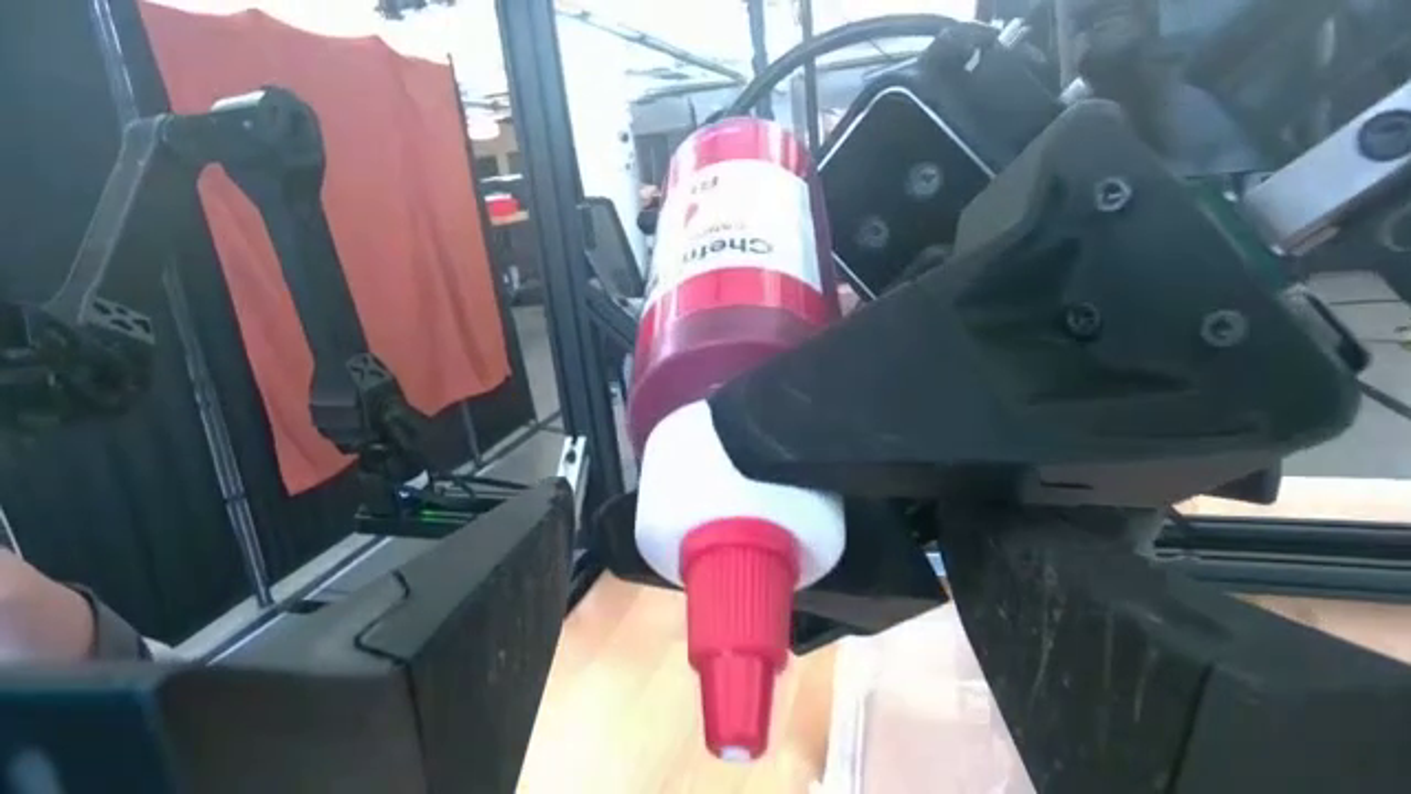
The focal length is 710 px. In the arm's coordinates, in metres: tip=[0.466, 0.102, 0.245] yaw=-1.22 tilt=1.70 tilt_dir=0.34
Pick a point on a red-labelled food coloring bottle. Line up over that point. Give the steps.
Red-labelled food coloring bottle: pixel (737, 537)
Going straight down, the gripper lands at: (775, 517)
Error right in the image ≈ -0.007 m
Error up in the image ≈ -0.021 m
Image right, in the arm's axes = (cos(yaw), sin(yaw)) = (cos(-1.22), sin(-1.22)) = (0.344, -0.939)
Image up, in the arm's axes = (-sin(yaw), cos(yaw)) = (0.939, 0.344)
Move = error right × image right + error up × image up = -0.007 × (0.344, -0.939) + (-0.021) × (0.939, 0.344) = (-0.022, -0.001) m
Target = tip + move = (0.466, 0.102) + (-0.022, -0.001) = (0.444, 0.101) m
Length of the move = √((-0.022)² + (-0.001)²) = 0.022 m
Lined up already (within 0.02 m)? 0.022 ≥ 0.02, so no
